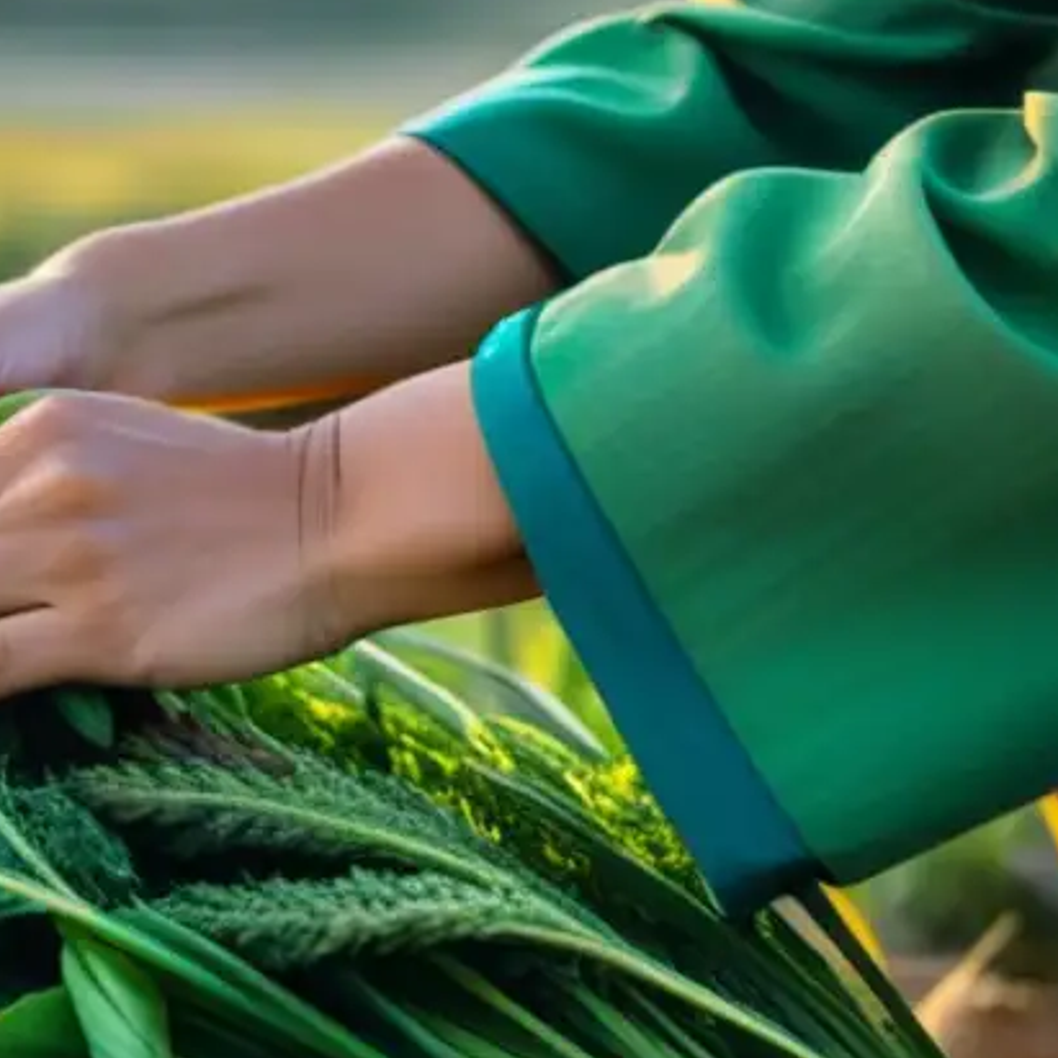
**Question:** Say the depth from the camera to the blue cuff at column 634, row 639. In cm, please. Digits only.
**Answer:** 113

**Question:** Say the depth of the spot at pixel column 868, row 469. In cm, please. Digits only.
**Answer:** 111

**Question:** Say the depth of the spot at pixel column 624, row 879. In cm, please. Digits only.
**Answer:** 122

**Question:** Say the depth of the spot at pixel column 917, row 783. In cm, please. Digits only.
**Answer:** 112

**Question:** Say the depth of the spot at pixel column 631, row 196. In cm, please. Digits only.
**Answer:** 142

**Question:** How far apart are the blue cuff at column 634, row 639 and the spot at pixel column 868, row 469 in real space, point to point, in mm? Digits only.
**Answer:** 80

